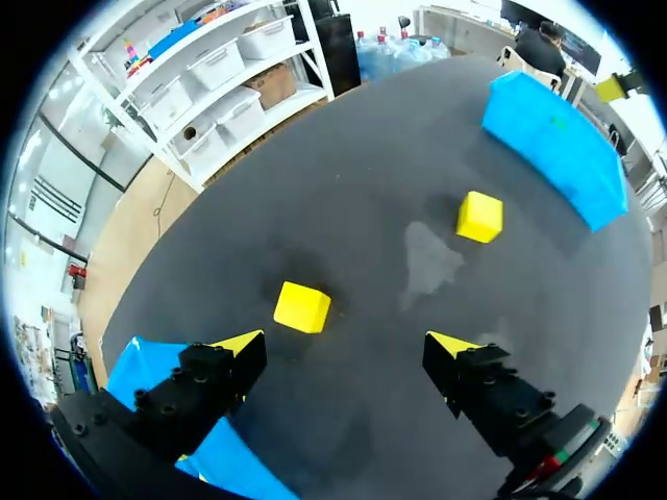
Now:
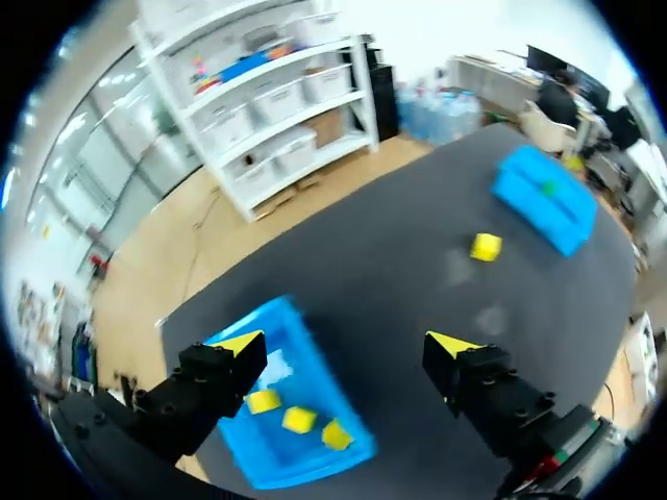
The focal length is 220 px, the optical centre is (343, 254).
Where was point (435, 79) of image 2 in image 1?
[399, 28]
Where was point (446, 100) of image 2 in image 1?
[411, 45]
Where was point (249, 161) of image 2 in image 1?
[192, 134]
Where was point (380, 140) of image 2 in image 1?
[336, 90]
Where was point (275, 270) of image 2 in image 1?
[163, 278]
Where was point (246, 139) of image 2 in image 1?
[186, 112]
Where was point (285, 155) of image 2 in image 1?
[230, 121]
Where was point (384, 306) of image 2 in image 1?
[288, 337]
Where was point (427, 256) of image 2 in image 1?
[365, 239]
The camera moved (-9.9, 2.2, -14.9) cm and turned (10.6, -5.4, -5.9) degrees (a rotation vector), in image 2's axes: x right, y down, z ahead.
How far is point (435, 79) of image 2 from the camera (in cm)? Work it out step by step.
In image 1: (399, 28)
Lens distortion: too large to triangulate
Depth ≈ 164.4 cm
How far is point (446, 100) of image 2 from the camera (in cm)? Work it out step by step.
In image 1: (411, 45)
Lens distortion: too large to triangulate
Depth ≈ 125.3 cm
